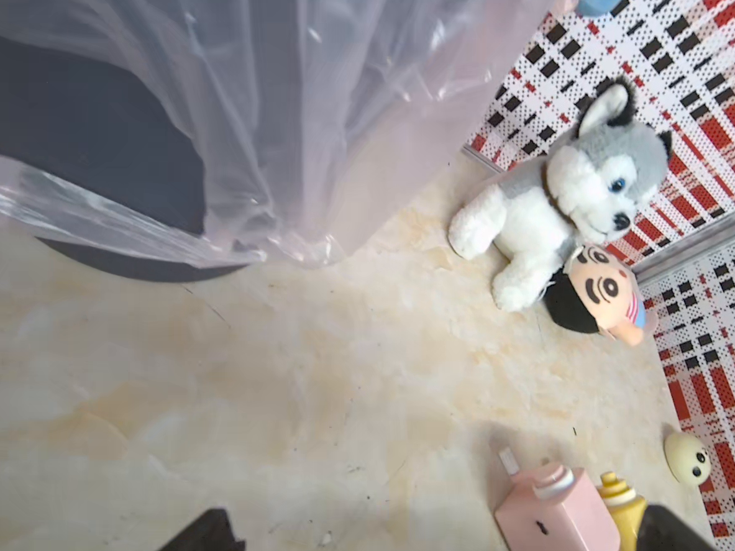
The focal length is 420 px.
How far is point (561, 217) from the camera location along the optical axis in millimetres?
419

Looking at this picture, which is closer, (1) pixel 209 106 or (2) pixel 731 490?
(1) pixel 209 106

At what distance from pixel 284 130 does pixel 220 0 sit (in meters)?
0.037

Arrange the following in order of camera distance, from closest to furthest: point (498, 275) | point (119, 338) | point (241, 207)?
point (241, 207) < point (119, 338) < point (498, 275)

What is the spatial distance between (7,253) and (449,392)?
320mm

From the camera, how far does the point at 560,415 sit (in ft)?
1.500

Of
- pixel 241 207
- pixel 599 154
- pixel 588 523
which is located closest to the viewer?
pixel 241 207

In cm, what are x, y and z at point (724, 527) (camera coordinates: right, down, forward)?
(57.3, 38.0, 57.8)

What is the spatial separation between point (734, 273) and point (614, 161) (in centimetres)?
56.1

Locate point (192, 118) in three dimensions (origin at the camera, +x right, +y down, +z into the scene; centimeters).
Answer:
(-5.3, -4.6, 14.5)

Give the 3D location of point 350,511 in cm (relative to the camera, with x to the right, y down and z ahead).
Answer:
(-1.0, 15.4, 29.2)

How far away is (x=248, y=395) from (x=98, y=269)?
0.114 metres

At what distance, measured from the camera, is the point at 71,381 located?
25.2 cm

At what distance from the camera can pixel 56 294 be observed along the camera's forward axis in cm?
26.8

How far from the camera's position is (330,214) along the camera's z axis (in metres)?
0.196

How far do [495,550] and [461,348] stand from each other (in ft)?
0.561

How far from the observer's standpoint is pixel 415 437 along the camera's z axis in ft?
1.132

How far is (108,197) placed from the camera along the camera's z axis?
0.197 m

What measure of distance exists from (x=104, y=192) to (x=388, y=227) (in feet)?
0.915

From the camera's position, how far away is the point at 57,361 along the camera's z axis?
0.253 metres

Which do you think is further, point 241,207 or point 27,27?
point 241,207

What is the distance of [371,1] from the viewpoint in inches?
4.36

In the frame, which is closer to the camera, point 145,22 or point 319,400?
point 145,22
